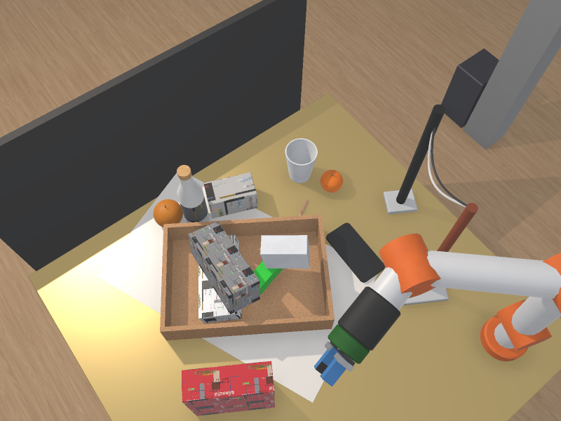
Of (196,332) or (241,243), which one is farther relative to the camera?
(241,243)

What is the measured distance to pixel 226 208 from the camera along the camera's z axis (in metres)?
1.335

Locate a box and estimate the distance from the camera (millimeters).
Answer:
(231, 195), 1307 millimeters

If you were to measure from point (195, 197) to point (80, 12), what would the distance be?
2120 millimetres

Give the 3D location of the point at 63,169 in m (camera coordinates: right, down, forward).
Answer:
(-0.526, -0.099, 1.287)

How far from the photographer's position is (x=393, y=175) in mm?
1425

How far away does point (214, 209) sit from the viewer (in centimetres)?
132.0

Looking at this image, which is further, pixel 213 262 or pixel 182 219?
pixel 182 219

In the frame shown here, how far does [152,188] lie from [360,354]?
3.109ft

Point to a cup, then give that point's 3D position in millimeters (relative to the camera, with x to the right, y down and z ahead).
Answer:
[300,156], at (53, -144, 1402)

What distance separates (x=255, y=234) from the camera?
1.333 metres

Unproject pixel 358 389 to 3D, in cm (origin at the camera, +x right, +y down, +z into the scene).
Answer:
(17.2, 39.3, 116.6)

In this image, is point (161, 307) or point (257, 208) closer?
point (161, 307)

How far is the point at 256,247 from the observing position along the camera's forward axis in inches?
51.96

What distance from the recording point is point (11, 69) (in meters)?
2.661

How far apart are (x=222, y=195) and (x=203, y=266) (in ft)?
0.634

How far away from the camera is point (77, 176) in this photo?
1.337m

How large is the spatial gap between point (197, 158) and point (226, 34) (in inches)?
17.27

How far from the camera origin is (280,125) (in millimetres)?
1499
